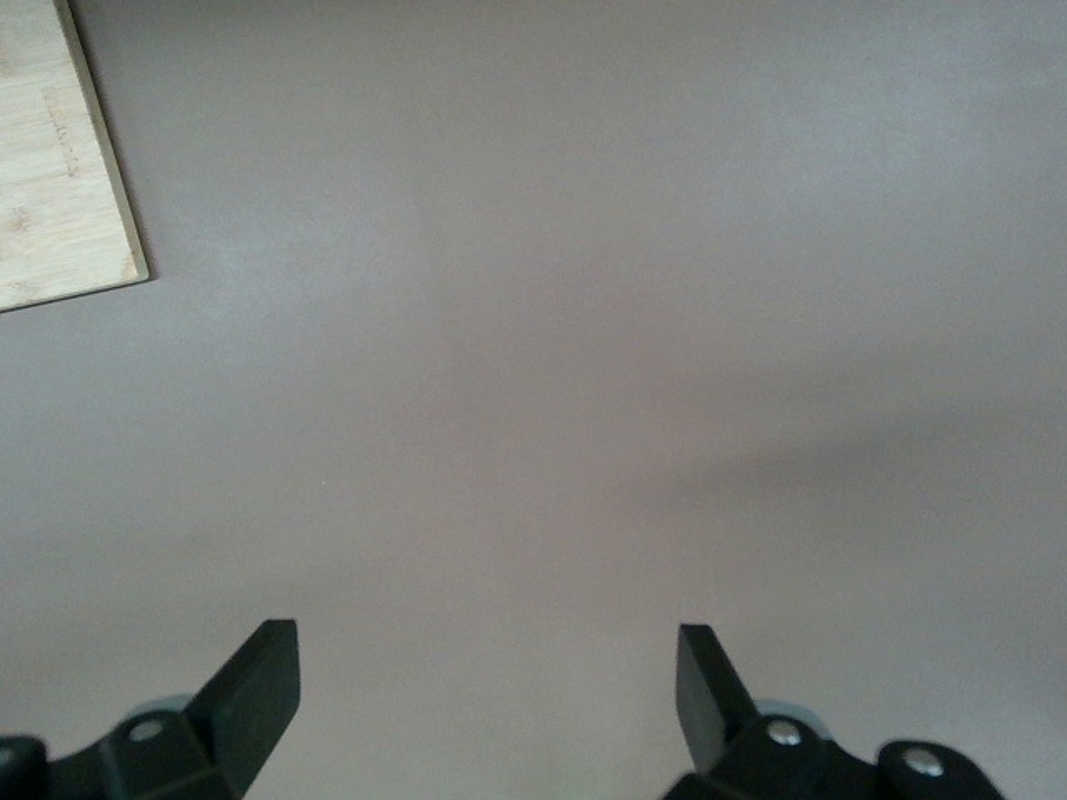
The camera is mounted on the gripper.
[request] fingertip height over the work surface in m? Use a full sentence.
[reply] The tool tip's height over the work surface is 0.405 meters.
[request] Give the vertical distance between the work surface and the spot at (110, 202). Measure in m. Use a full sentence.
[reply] Relative to the work surface, the height of the spot at (110, 202) is 0.016 meters.
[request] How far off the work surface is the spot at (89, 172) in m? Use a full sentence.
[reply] The spot at (89, 172) is 0.016 meters above the work surface.
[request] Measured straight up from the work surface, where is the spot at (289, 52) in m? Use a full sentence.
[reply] Relative to the work surface, the height of the spot at (289, 52) is 0.000 meters.
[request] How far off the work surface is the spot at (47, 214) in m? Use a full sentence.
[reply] Measured up from the work surface, the spot at (47, 214) is at 0.017 meters.
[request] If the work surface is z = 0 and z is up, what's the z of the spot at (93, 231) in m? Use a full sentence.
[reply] Measured up from the work surface, the spot at (93, 231) is at 0.016 meters.
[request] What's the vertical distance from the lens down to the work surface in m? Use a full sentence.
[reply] The lens's height over the work surface is 0.556 meters.
